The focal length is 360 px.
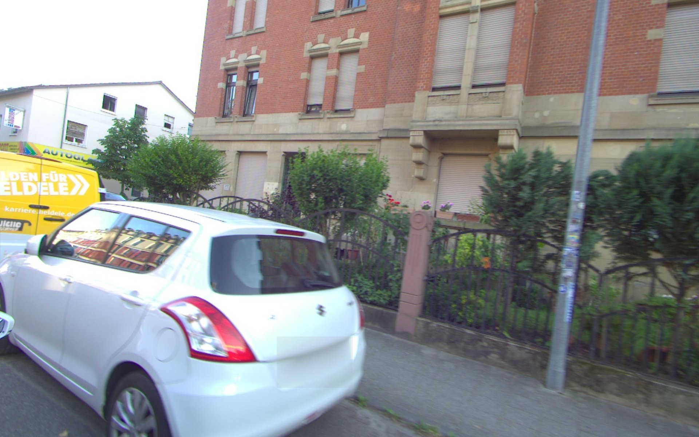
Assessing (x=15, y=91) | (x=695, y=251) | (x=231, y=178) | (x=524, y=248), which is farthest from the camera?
(x=15, y=91)

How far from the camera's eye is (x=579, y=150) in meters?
3.88

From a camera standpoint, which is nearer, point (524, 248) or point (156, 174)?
point (524, 248)

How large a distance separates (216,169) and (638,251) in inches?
301

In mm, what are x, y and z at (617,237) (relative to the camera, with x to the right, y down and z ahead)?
(2920, 101, 3944)

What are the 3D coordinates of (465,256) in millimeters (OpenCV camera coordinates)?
(2270, 534, 7131)

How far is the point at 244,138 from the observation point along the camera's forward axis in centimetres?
1530

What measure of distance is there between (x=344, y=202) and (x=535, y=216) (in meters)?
2.96

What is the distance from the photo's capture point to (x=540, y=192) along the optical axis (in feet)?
14.4

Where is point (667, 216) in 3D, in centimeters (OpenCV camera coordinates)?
(313, -11, 355)

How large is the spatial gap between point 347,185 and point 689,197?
164 inches

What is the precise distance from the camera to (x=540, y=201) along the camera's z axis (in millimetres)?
4240

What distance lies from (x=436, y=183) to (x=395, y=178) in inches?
52.1

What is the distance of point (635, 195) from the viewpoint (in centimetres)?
375

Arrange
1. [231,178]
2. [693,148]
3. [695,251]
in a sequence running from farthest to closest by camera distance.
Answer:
[231,178] → [695,251] → [693,148]

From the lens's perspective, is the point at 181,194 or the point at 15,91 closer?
the point at 181,194

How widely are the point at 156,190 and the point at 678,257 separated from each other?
29.6 ft

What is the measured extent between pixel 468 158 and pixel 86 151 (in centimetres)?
3139

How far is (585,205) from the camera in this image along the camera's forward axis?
392 cm

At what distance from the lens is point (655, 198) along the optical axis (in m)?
3.72

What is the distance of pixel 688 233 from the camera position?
3638 millimetres

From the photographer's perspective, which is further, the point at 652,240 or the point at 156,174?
the point at 156,174

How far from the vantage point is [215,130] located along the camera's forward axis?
16.4 metres
